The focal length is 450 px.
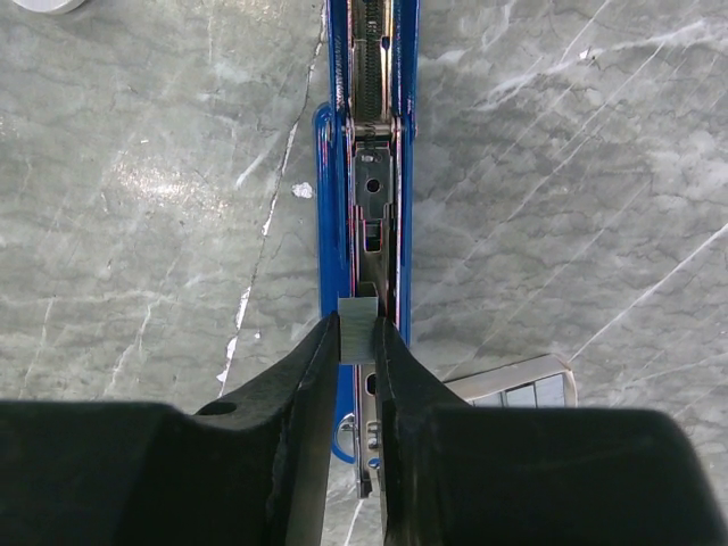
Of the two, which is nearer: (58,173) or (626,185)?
(58,173)

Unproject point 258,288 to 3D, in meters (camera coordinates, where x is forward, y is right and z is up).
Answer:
(0.169, -0.043, -0.007)

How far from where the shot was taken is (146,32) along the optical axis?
0.13m

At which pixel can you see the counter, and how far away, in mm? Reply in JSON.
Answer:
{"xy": [138, 228], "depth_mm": 154}

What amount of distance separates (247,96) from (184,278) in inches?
2.70

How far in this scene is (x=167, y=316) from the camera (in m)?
0.17

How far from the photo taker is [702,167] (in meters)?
0.17

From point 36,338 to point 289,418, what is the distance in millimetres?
149

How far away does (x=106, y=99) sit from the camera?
5.40 inches

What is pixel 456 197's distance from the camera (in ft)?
0.54

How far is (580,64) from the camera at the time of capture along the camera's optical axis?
0.15m

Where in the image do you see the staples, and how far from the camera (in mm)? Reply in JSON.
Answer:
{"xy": [361, 328], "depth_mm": 143}

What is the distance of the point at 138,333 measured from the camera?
0.17 metres

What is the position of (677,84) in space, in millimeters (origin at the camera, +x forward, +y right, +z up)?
(157, 108, 66)

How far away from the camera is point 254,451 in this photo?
4.7 cm

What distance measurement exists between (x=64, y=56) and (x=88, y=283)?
0.07 m

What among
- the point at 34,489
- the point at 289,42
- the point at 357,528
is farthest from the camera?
the point at 357,528

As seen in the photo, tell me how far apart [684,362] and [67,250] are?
0.27 metres

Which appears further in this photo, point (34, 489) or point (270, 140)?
point (270, 140)

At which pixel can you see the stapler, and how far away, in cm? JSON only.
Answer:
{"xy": [374, 193], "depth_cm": 13.3}
